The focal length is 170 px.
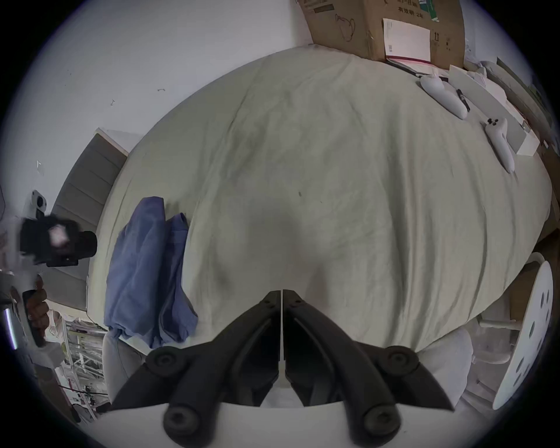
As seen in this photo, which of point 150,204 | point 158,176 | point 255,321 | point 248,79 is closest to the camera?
point 255,321

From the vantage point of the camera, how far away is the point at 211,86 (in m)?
0.587

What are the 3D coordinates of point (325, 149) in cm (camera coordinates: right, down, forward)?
(5.4, -9.0, 18.2)

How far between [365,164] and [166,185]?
1.150 ft

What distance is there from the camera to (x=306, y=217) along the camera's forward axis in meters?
0.157

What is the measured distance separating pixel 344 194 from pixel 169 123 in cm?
78.4

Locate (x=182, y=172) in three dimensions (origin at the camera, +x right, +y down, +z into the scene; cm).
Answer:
(-18.7, -10.0, 27.4)

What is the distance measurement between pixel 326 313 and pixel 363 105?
0.288 m

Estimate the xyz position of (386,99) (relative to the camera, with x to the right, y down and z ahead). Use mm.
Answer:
(179, -211, 188)

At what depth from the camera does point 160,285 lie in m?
0.173

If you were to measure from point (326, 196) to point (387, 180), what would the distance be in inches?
2.66

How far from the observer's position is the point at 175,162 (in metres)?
0.309

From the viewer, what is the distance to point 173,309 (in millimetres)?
163

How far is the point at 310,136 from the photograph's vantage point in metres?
0.198

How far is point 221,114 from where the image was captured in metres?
0.327

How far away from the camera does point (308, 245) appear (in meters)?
0.146

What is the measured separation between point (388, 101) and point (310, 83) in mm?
171

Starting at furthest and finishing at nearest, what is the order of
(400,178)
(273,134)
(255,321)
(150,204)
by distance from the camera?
(273,134) → (150,204) → (400,178) → (255,321)

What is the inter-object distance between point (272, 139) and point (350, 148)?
4.36 inches

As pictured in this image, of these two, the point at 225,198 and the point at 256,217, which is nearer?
the point at 256,217

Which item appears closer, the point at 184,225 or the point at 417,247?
the point at 417,247

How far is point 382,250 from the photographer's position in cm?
12.3

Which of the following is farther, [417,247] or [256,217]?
[256,217]
